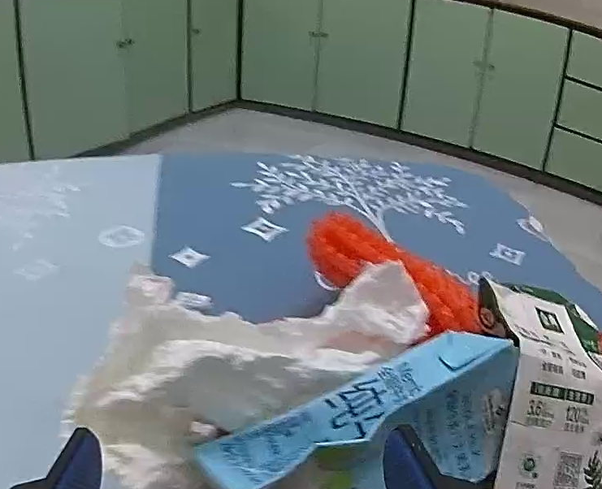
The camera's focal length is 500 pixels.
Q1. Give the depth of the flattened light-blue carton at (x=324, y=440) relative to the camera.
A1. 142 mm

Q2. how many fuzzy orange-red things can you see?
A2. there's just one.

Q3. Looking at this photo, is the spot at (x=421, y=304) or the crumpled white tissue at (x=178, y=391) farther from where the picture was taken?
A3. the spot at (x=421, y=304)

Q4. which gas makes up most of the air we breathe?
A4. it's mostly nitrogen.

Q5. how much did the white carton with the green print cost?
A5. i can't tell its price from the photo.

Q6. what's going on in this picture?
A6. some rubbish, including crumpled white paper, a light-blue piece of packaging and a white carton, is piled with a fuzzy orange-red thing on a blue patterned surface, with green cabinets behind.

